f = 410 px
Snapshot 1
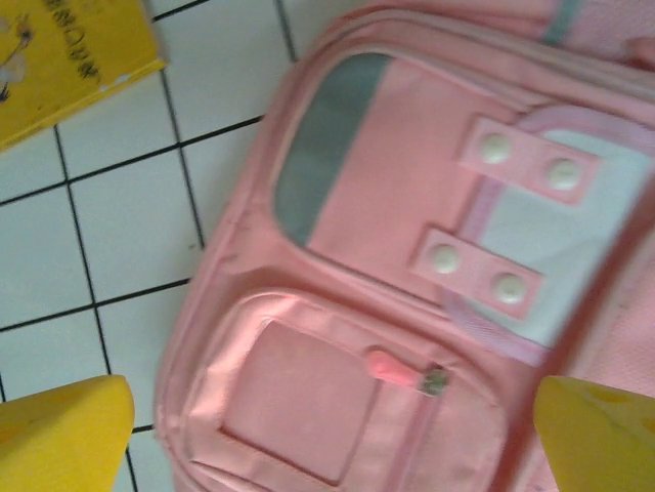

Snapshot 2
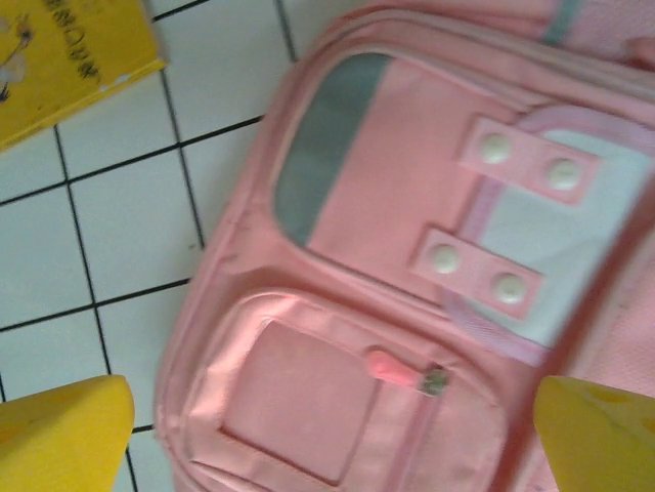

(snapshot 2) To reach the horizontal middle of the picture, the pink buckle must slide left.
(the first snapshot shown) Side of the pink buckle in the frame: right.
